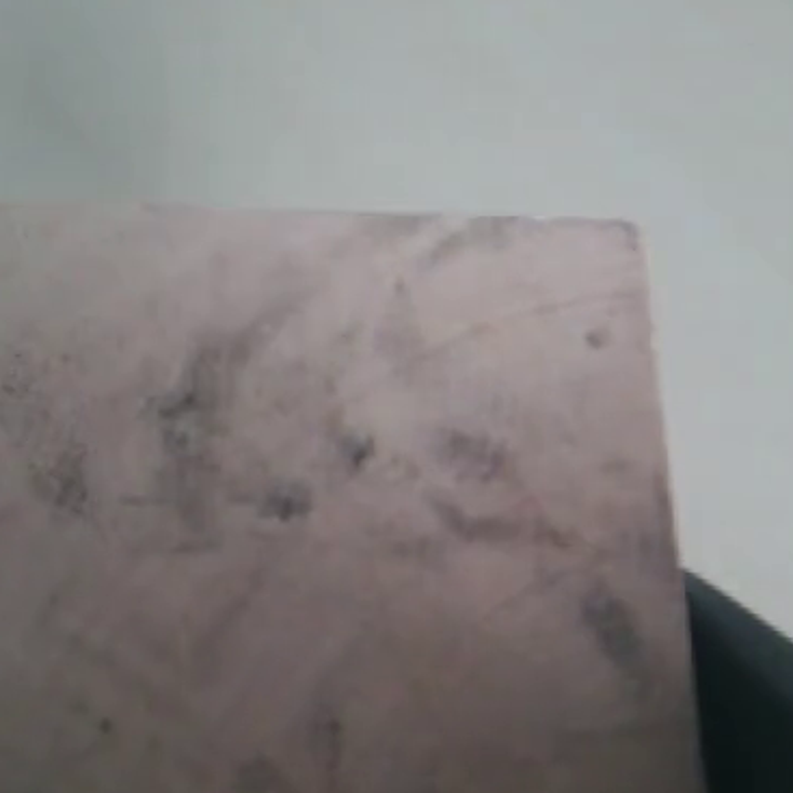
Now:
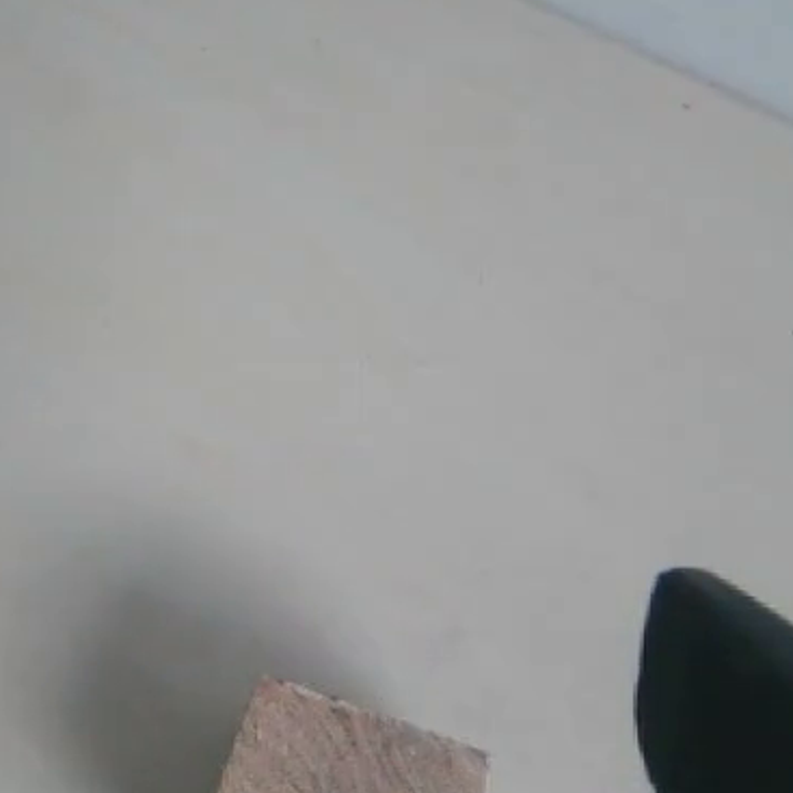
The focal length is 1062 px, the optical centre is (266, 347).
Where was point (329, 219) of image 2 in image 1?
[645, 228]
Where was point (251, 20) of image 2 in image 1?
[624, 42]
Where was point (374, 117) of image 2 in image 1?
[715, 148]
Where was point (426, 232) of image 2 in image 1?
[734, 258]
